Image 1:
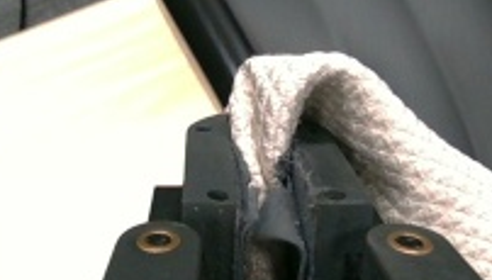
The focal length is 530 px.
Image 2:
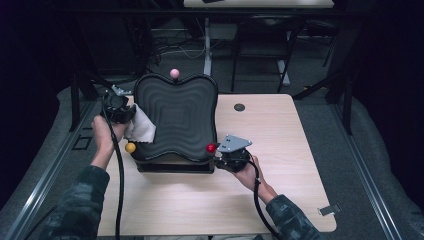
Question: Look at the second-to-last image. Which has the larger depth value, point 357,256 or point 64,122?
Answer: point 64,122

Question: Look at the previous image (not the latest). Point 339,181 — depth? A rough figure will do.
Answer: approximately 9 cm

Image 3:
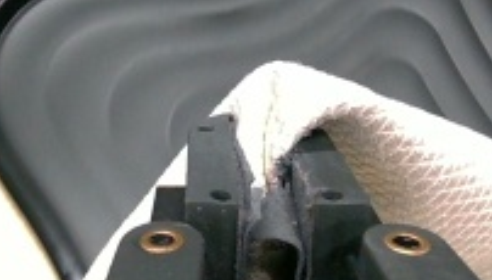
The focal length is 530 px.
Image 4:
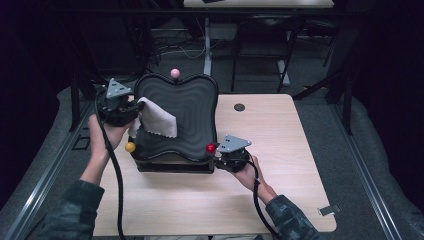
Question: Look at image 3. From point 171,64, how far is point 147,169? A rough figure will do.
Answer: approximately 6 cm

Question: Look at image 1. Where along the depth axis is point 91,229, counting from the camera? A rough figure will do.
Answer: approximately 30 cm

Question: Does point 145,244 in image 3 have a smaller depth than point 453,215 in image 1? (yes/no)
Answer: yes

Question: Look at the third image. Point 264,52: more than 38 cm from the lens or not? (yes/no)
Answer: no

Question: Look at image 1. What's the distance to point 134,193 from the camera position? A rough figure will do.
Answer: approximately 31 cm

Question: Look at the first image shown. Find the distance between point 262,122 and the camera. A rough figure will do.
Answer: approximately 10 cm

